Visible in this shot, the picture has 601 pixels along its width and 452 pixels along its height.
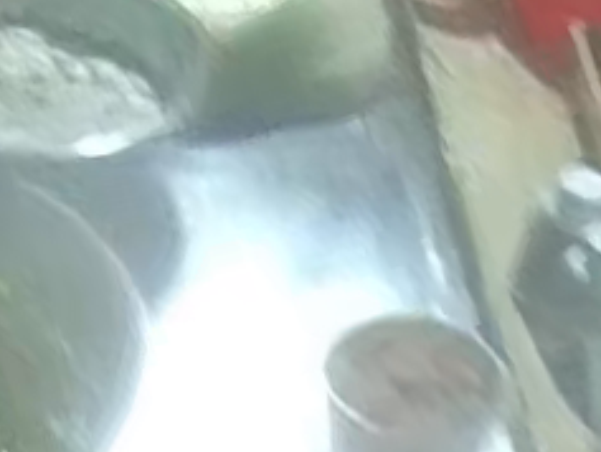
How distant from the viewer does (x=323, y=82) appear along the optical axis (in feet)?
3.793

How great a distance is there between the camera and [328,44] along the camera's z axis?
1.139 metres

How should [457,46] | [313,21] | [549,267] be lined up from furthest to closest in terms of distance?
[457,46] > [313,21] > [549,267]

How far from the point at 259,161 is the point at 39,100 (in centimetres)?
17.7

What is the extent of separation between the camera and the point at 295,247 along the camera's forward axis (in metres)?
1.094

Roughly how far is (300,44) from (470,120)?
417 millimetres

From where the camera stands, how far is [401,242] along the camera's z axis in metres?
1.144

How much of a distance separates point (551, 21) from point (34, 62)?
21.62 inches

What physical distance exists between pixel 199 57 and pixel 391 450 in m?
0.400

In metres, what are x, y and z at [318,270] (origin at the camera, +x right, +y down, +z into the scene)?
(0.013, 0.034, 1.105)

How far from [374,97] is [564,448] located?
38.4 centimetres

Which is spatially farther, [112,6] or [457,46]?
[457,46]

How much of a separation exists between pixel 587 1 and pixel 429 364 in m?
0.648

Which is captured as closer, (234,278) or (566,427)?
(566,427)

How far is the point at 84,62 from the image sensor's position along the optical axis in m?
1.087

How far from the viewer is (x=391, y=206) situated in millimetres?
1154

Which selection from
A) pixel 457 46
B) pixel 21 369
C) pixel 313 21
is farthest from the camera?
pixel 457 46

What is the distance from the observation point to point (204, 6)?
4.064 ft

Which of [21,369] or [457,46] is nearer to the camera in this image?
[21,369]

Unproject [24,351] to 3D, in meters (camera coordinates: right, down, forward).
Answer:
(-0.161, 0.073, 0.823)

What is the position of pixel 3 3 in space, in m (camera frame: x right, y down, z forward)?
(-0.229, -0.171, 1.094)

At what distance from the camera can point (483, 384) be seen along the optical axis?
0.871 metres

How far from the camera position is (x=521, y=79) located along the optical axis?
4.832 feet
